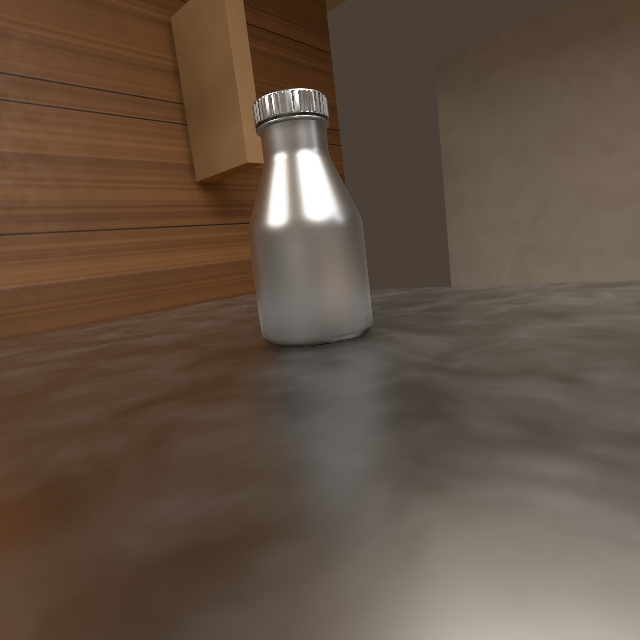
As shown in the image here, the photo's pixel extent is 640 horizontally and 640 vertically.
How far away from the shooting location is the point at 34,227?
89.49 inches

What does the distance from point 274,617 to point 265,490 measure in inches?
1.85

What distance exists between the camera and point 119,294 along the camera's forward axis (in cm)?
259.0

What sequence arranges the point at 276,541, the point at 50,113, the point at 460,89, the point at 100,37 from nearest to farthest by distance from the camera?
1. the point at 276,541
2. the point at 50,113
3. the point at 100,37
4. the point at 460,89

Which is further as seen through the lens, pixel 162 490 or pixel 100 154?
pixel 100 154

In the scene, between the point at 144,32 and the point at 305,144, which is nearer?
the point at 305,144

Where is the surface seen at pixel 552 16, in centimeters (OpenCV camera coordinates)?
(255.8, -334.0, 483.3)

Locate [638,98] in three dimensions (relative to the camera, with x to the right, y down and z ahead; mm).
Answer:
(3241, -2254, 4470)

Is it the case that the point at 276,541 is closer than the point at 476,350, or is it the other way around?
the point at 276,541

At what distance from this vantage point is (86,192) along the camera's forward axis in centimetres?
245.0

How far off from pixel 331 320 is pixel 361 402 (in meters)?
0.125

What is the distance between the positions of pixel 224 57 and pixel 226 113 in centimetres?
29.0

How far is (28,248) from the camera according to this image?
2256 millimetres

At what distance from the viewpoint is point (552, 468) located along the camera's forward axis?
122 mm

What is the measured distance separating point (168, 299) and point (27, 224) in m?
0.850

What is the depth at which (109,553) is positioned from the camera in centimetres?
10.8

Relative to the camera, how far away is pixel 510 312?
0.357m

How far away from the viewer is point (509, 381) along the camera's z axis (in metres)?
0.196

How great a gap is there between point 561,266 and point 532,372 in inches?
228.59

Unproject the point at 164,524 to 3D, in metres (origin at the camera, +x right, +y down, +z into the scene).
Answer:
(-0.042, 0.055, 0.118)

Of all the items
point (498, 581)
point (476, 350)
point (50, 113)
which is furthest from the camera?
point (50, 113)

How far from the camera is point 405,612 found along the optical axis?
0.265 ft

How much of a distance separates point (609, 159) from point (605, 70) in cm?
90.6
